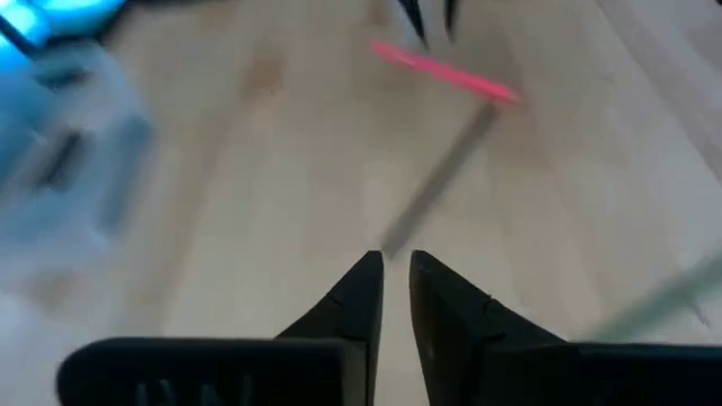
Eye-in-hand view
Question: the dark pencil seen at [439, 179] less than 8 centimetres from the end effector fingertips
Answer: No

